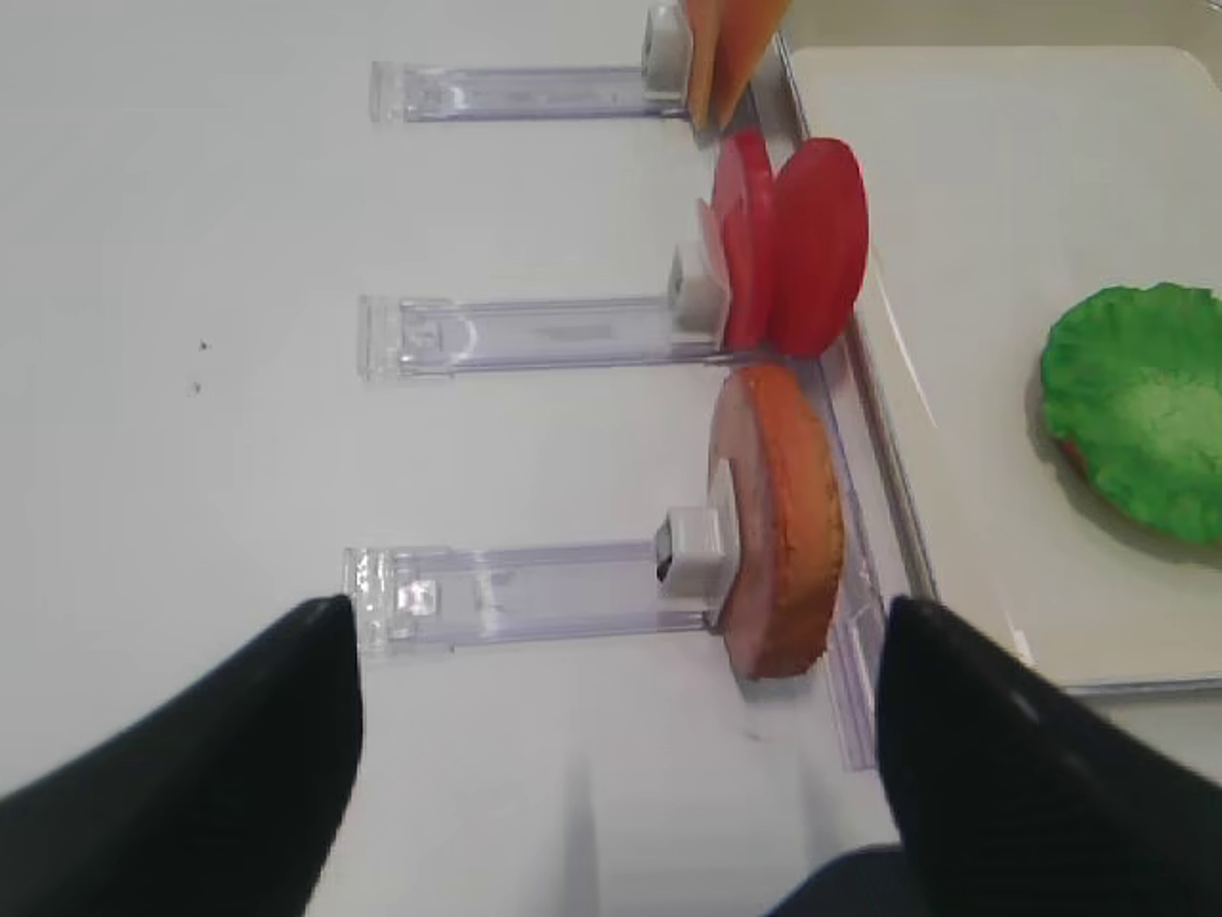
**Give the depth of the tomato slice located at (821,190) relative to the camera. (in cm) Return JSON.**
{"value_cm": 32.9}

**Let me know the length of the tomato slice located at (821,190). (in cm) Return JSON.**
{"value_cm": 7.8}

